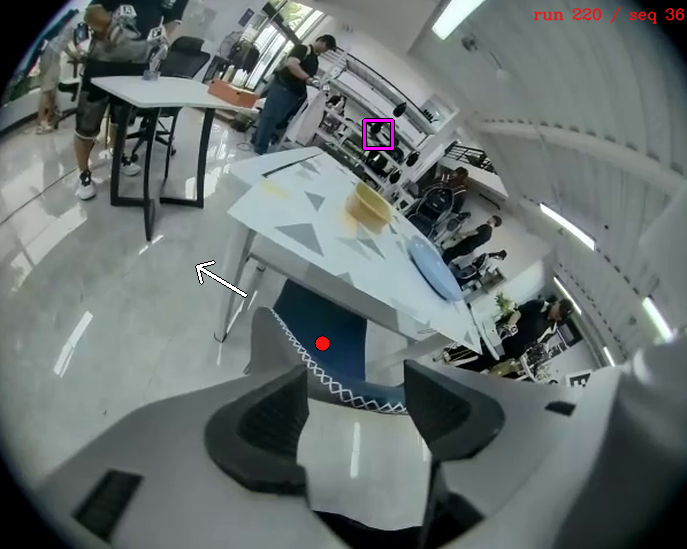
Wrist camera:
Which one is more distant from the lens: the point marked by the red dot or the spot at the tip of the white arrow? The spot at the tip of the white arrow
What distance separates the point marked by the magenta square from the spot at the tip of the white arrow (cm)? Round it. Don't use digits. Two hundred ninety-seven centimetres
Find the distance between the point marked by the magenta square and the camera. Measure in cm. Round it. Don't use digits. Two hundred thirty centimetres
